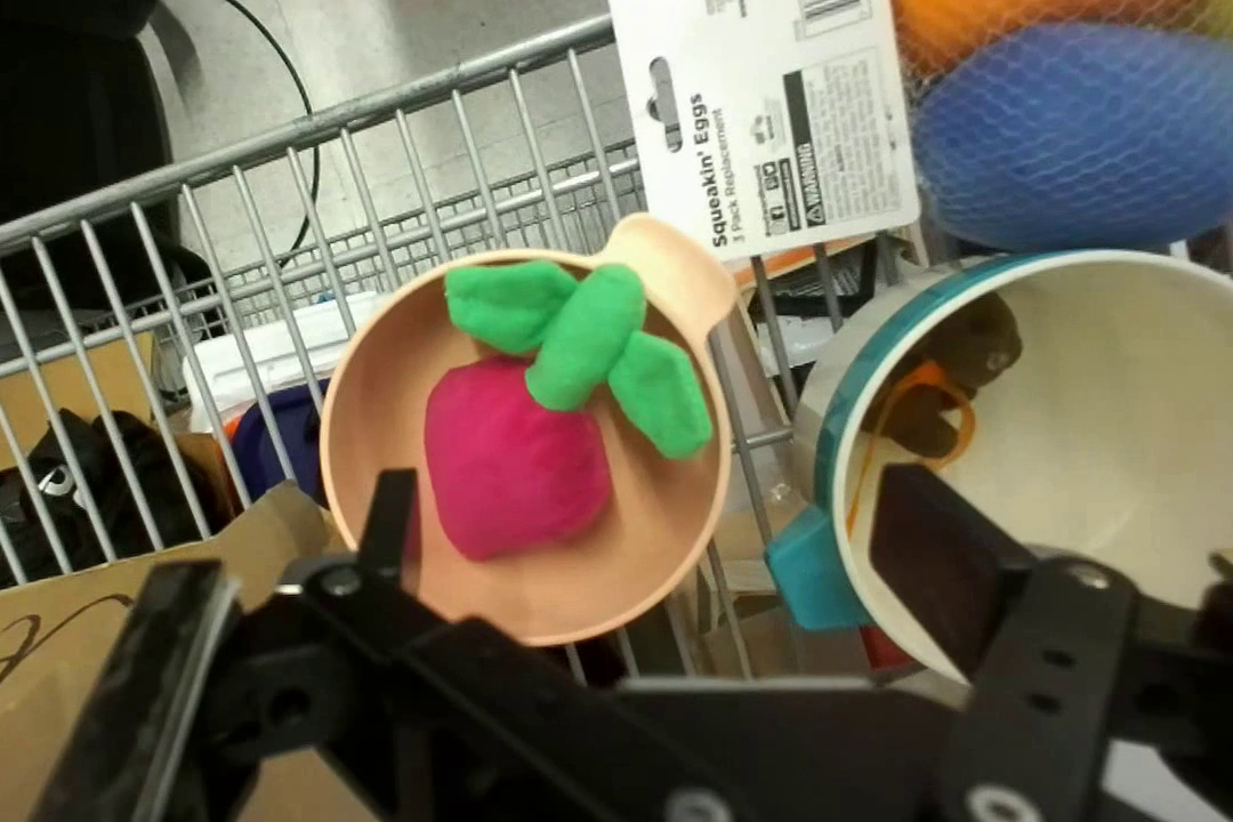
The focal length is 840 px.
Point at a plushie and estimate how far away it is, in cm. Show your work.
Position in the image: (514, 467)
Opposite edges: (531, 261), (587, 527)
Span in pixels = sqrt((587 - 531)^2 + (527 - 261)^2) = 272 px
True span: about 8.1 cm
Distance from the camera = focal length * true span / span in pixels = 840 * 8.1 / 272 = 25.0 cm
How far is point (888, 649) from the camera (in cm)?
29.1
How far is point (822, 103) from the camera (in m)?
0.235
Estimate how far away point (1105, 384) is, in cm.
25.8
